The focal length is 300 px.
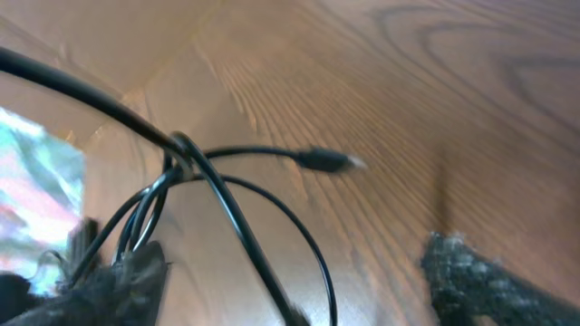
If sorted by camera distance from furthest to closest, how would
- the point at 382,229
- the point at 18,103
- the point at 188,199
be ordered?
the point at 18,103 > the point at 188,199 > the point at 382,229

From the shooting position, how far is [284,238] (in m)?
0.343

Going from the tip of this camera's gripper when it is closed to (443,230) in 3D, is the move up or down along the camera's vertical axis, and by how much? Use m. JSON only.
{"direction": "down", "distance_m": 0.026}

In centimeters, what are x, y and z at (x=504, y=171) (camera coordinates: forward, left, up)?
(25.1, -18.7, -0.9)

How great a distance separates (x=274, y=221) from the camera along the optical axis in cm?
36.2

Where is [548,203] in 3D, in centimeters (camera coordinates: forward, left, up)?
(22.5, -20.2, -3.2)

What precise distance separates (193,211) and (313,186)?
209 millimetres

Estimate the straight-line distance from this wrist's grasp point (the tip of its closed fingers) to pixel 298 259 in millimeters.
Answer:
237

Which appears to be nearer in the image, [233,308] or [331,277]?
[331,277]

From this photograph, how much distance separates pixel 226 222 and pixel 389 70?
0.967 feet

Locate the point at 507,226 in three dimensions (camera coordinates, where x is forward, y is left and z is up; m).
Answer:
(0.233, -0.176, -0.052)

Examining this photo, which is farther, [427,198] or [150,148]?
[150,148]

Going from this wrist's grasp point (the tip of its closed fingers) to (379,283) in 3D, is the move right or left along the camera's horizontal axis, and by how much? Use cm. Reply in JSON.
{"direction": "right", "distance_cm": 8.3}

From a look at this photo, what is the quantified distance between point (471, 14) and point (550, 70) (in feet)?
0.384

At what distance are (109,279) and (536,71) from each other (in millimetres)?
363

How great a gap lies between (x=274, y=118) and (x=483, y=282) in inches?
15.80

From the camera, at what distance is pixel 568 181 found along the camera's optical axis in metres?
0.225

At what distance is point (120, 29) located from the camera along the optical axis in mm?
745

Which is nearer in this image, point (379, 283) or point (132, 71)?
point (379, 283)

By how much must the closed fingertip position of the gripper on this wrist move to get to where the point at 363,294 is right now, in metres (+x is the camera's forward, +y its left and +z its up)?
(0.173, -0.070, -0.087)

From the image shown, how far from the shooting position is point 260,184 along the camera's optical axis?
1.321ft

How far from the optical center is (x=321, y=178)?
35.2cm

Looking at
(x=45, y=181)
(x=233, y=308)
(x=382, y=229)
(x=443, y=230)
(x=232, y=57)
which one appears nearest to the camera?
(x=443, y=230)

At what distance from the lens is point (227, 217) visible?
0.407 metres

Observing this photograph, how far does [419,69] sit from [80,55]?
807mm

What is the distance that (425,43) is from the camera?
1.176 feet

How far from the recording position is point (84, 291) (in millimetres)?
66
